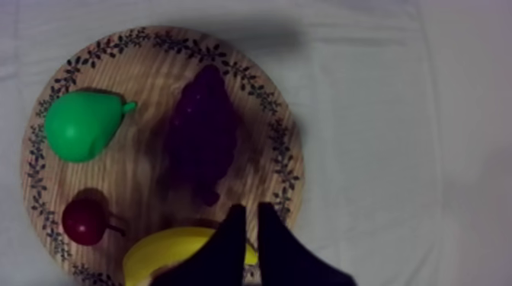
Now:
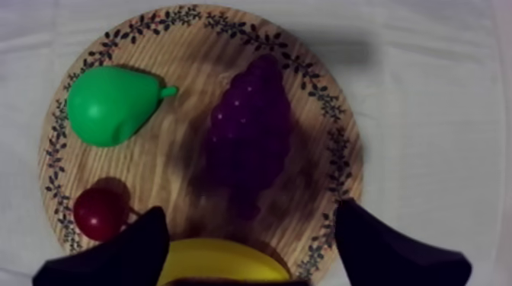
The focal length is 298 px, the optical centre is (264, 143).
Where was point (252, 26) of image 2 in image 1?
[194, 41]
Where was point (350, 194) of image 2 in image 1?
[294, 173]
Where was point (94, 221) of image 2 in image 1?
[82, 228]
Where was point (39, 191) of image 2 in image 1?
[25, 211]
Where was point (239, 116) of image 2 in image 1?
[192, 121]
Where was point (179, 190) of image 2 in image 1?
[149, 190]
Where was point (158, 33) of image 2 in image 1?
[114, 56]
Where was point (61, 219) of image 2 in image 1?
[49, 233]
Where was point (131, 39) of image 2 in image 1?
[91, 64]
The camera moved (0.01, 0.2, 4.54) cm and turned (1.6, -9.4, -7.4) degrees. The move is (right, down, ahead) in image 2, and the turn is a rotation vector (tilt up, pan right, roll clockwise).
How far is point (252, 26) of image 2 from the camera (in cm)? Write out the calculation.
In image 1: (194, 41)
Lens distortion: too large to triangulate
Estimated depth: about 24.4 cm
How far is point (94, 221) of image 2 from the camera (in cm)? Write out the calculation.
In image 1: (82, 228)
Lens distortion: too large to triangulate
Estimated depth: about 20.3 cm
